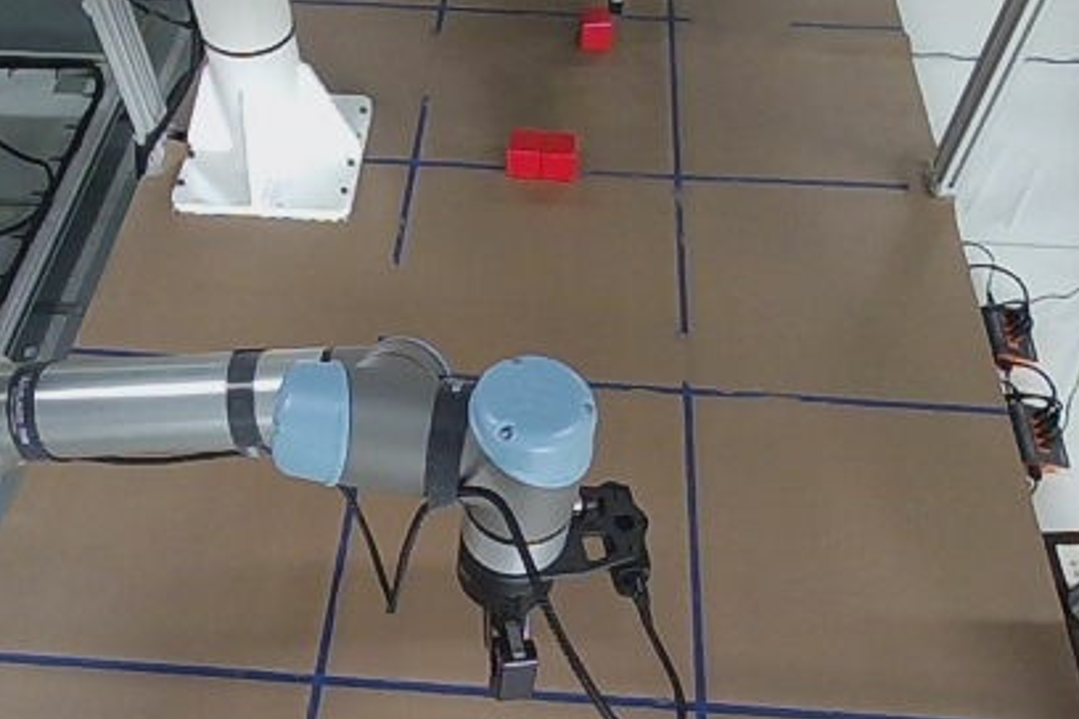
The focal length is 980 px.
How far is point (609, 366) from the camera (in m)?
1.262
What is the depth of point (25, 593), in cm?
107.9
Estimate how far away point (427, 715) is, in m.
1.003
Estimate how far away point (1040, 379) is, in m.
1.362
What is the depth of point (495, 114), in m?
1.555
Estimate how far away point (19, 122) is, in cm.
264.4
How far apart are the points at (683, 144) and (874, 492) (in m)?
0.640
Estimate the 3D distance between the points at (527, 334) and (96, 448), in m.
0.670
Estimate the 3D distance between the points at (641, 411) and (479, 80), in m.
0.690
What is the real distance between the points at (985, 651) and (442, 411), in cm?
76.1
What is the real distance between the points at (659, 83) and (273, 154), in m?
0.635
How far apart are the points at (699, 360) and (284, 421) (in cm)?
78.4
